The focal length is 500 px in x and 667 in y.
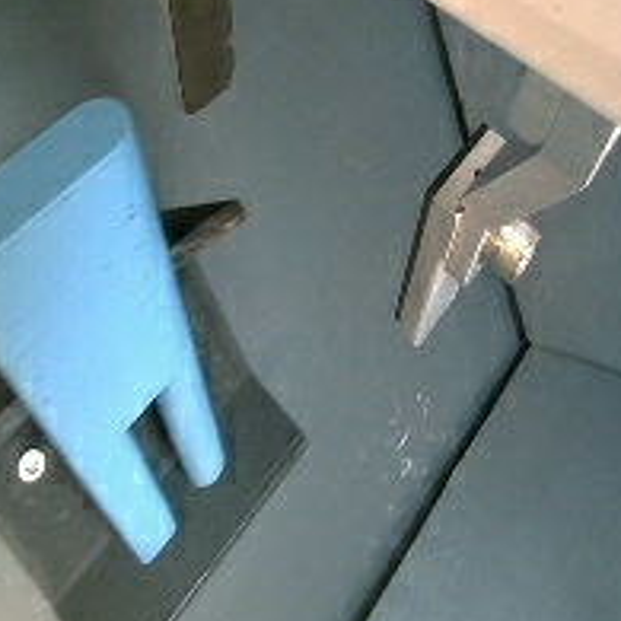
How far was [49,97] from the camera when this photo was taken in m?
0.201

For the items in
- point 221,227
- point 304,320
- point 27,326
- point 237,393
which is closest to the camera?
point 27,326

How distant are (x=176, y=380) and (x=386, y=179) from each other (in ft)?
0.617

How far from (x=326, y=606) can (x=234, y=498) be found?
115 millimetres

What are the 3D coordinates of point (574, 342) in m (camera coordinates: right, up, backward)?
(0.205, -0.018, -0.399)

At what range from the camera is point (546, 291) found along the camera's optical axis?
387 millimetres

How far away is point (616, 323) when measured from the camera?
0.388 metres

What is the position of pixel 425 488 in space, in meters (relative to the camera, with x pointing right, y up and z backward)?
(0.080, -0.093, -0.358)

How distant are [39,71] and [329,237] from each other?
16.3 cm

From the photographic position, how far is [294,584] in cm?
29.5

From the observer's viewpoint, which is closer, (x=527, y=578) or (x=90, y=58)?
(x=90, y=58)

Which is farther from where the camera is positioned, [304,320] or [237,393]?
[304,320]

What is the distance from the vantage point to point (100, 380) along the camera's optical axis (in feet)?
0.477

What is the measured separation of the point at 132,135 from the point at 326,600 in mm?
258

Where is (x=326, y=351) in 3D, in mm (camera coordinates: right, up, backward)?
(9, -18, -298)

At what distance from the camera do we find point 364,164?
0.306 meters

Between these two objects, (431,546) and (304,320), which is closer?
(304,320)

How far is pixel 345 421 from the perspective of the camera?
12.21 inches

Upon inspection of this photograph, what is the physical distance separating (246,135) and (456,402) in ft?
0.712

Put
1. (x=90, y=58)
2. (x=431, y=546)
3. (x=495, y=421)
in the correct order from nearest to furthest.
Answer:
(x=90, y=58) → (x=431, y=546) → (x=495, y=421)

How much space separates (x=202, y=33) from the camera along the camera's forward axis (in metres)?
0.141

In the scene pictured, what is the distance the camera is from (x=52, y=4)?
0.199m

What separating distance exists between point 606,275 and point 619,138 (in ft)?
0.252
